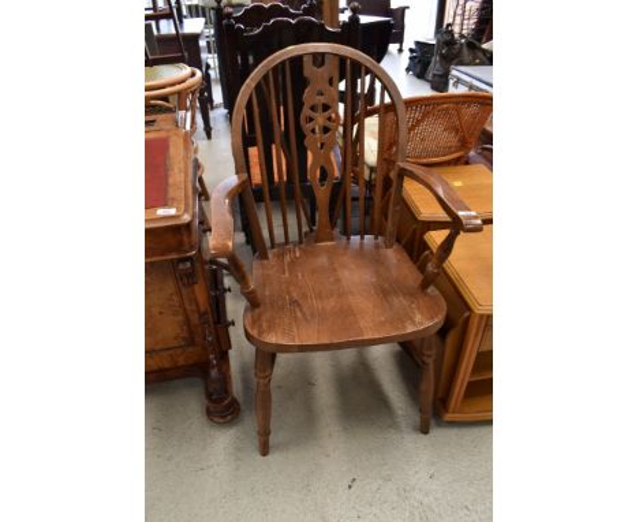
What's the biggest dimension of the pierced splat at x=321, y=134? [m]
Roughly 0.527 m.
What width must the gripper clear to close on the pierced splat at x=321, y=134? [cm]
Roughly 8.9 cm.
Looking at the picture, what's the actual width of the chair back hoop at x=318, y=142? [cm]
Roughly 51.9 cm.
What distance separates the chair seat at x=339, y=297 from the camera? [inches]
Roughly 52.9 in.
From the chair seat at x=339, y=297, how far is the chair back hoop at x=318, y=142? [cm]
Roughly 45.1 cm.
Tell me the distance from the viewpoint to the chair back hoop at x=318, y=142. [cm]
Roughly 145.6 cm.
